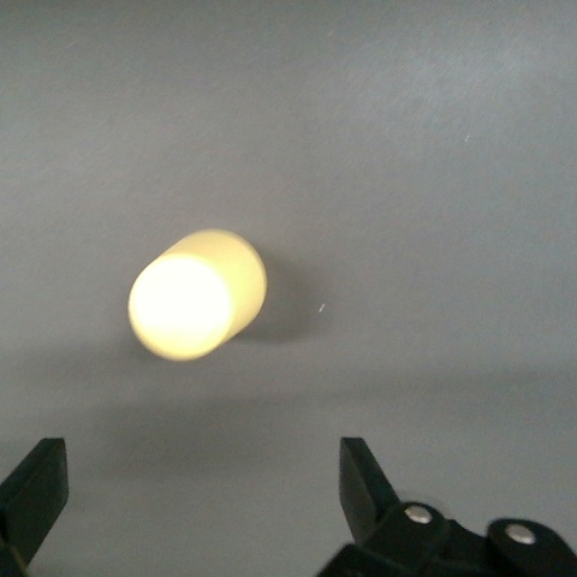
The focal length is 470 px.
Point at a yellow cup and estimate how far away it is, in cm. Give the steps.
Position in the image: (201, 291)
Edges: (166, 251), (228, 338)
Apparent size = √((228 − 166)² + (338 − 251)²) = 107 px
Physical size ≈ 5.9 cm
Depth = focal length × physical size ÷ apparent size = 470 × 5.9 ÷ 107 = 25.9 cm
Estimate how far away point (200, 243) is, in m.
0.287
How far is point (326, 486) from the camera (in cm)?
34.2
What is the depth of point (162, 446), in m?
0.357
